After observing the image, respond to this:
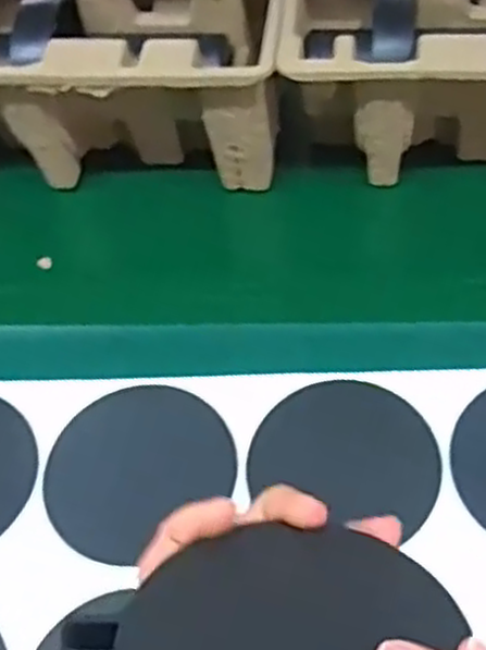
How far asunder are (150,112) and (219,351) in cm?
17.6

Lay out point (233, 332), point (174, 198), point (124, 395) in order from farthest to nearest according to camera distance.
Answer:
point (174, 198) → point (233, 332) → point (124, 395)

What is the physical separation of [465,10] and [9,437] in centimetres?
39.5

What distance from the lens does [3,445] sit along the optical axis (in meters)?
0.423

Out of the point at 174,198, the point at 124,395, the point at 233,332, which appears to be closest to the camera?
the point at 124,395

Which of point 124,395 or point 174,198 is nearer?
point 124,395

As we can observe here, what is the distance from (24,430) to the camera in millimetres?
428

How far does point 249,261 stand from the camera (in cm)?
64.5

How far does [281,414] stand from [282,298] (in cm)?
25.1

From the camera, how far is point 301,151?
0.606 meters

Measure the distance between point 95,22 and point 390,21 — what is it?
8.02 inches

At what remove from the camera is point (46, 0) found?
0.557 meters

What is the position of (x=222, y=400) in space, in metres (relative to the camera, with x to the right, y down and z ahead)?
(-0.010, 0.039, 0.423)

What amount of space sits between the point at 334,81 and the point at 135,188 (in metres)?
0.183

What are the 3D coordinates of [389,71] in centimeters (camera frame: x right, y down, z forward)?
(8.8, -15.1, 48.6)

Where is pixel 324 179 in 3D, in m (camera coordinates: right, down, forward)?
(0.062, -0.108, 0.610)

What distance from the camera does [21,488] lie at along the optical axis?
1.346ft

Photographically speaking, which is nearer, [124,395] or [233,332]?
[124,395]

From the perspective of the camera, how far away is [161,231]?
63.6 centimetres

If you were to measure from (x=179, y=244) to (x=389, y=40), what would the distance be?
8.88 inches

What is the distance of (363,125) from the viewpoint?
52.5 centimetres

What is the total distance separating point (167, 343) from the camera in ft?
1.737
